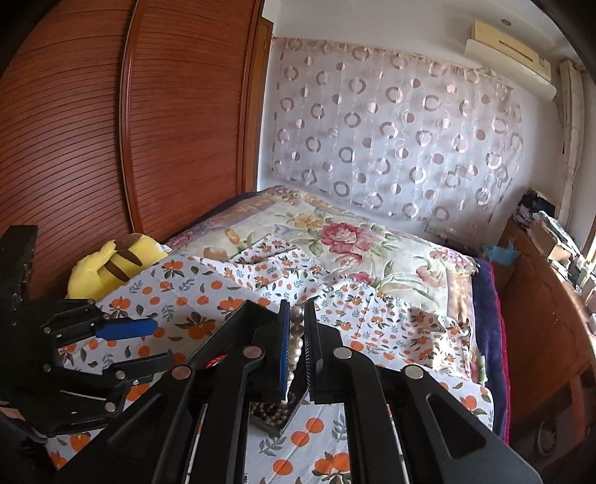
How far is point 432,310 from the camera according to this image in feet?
2.433

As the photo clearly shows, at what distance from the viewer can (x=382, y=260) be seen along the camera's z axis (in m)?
0.992

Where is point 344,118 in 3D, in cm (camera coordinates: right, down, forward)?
(40.8, -112.9, 170.0)

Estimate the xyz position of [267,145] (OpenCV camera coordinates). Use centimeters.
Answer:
(-29.9, -106.6, 213.0)

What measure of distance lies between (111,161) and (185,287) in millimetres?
657

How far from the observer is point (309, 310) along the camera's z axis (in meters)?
0.110

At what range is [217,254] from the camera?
2.687 ft

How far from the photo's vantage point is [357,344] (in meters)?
0.314

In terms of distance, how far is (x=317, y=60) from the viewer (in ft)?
4.935

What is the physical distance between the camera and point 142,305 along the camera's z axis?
32.2cm

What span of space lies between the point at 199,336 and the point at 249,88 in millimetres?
1255

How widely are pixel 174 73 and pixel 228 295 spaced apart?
90.6 centimetres

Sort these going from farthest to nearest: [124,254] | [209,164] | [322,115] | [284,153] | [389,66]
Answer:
[284,153]
[322,115]
[389,66]
[209,164]
[124,254]

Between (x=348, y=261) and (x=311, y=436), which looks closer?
(x=311, y=436)

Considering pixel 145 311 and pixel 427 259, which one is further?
pixel 427 259

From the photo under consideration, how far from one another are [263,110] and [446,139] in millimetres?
1697

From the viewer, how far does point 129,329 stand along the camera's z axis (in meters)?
0.148
